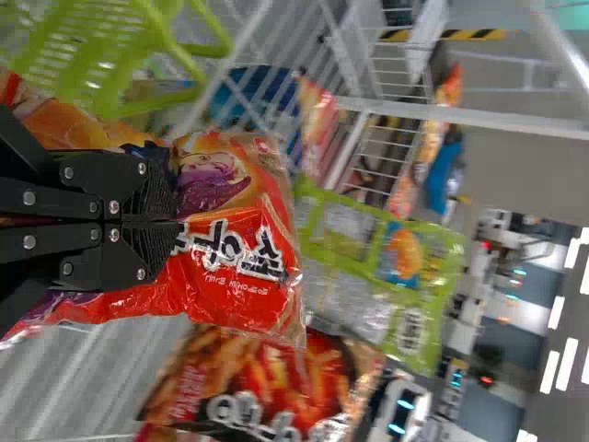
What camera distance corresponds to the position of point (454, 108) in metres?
0.493

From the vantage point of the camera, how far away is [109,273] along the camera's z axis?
128 mm

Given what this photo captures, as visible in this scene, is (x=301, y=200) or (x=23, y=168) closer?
(x=23, y=168)

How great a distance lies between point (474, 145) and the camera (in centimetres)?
194.7

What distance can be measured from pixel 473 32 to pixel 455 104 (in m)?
0.855

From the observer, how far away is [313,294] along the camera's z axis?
0.394 metres

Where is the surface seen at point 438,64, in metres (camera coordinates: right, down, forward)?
(0.526, -0.581, 1.356)

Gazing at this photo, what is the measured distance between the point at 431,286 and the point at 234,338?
0.216 metres

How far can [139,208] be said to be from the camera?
14.7 centimetres

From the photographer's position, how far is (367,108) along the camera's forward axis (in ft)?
1.827

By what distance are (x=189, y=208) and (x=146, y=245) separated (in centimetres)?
3.2

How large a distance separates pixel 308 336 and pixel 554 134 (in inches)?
14.67

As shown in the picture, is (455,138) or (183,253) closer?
(183,253)

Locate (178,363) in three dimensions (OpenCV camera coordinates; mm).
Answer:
(-117, 141, 351)

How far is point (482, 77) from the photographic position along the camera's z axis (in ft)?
5.821

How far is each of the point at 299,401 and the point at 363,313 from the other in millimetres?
109

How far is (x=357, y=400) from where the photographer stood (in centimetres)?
36.8

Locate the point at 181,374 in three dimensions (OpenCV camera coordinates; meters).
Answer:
(-0.111, 0.149, 0.344)

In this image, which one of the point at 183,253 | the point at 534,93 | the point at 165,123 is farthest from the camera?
the point at 534,93

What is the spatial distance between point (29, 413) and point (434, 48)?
1.511 meters

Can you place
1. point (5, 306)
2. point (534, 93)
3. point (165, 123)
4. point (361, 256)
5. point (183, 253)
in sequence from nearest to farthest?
point (5, 306), point (183, 253), point (361, 256), point (165, 123), point (534, 93)

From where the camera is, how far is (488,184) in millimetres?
2167

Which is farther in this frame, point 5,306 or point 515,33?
point 515,33
